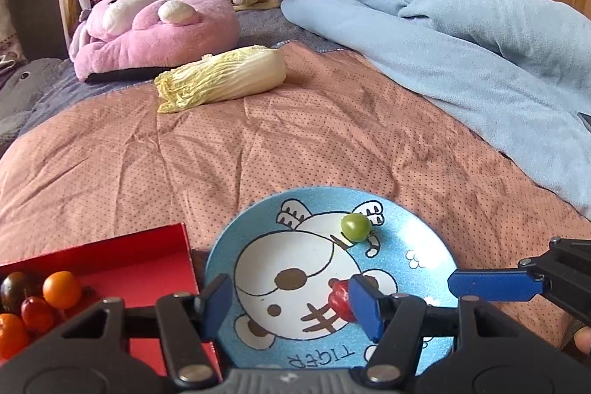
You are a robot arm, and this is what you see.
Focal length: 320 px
Looking at this photo, is the green tomato or the pink plush farther from where the picture was taken?
The pink plush.
Exceeds 4.3 cm in width: the green tomato? (yes/no)
No.
What's the distance from my viewpoint to the blue cartoon plate?
About 27.0 cm.
What's nearer the camera in this picture, the napa cabbage or the red tray?
The red tray.
So how far away from us is the small red fruit in this picture?
About 22.3 cm.
